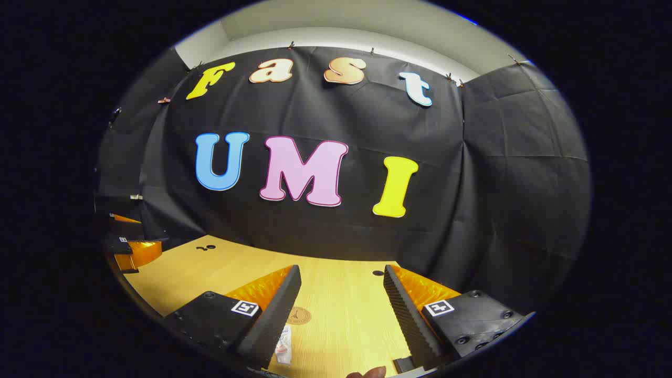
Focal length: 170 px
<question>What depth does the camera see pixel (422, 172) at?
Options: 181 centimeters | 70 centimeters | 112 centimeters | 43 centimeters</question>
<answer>70 centimeters</answer>
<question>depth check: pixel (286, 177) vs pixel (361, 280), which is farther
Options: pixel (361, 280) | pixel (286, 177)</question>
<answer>pixel (286, 177)</answer>
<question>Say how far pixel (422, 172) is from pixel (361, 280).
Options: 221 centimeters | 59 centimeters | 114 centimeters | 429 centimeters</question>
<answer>59 centimeters</answer>
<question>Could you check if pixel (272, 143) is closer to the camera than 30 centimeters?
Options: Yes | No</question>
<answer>No</answer>
